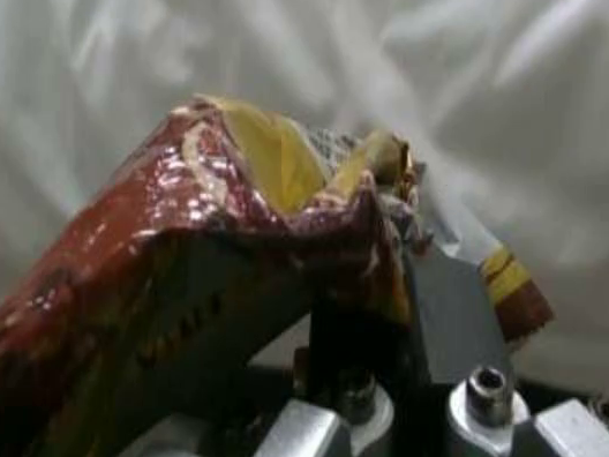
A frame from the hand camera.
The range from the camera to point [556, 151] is 0.26 m.
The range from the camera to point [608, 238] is 0.27 m.
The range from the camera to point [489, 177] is 0.28 m.
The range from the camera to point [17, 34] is 0.35 m.
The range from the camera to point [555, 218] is 0.27 m.
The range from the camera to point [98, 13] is 0.32 m.
